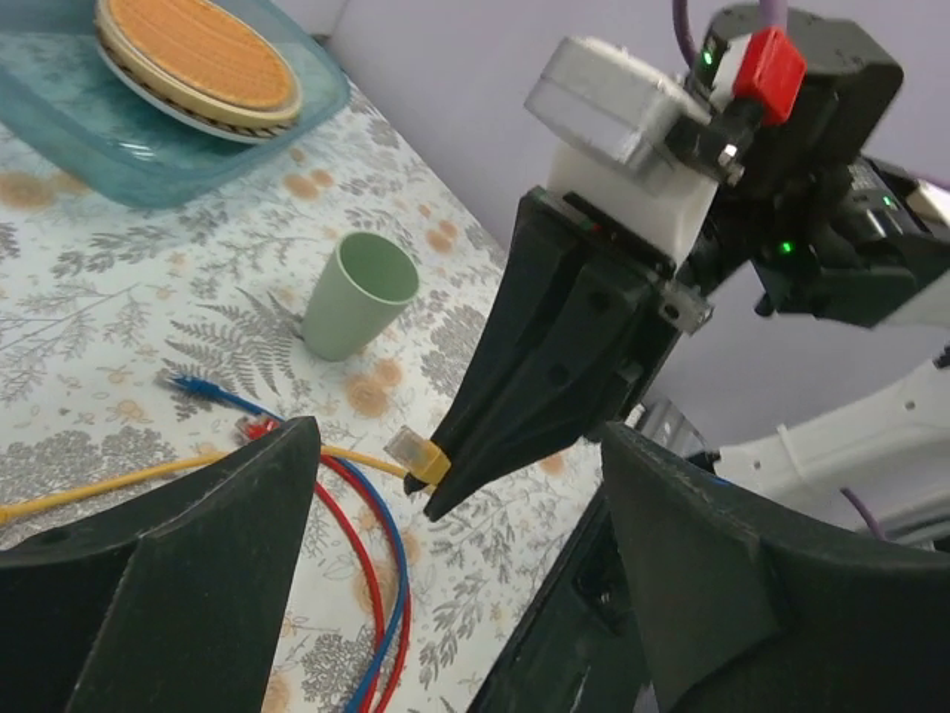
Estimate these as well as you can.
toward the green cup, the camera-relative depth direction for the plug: farther
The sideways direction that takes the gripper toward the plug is left.
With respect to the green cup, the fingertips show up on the right side of the frame.
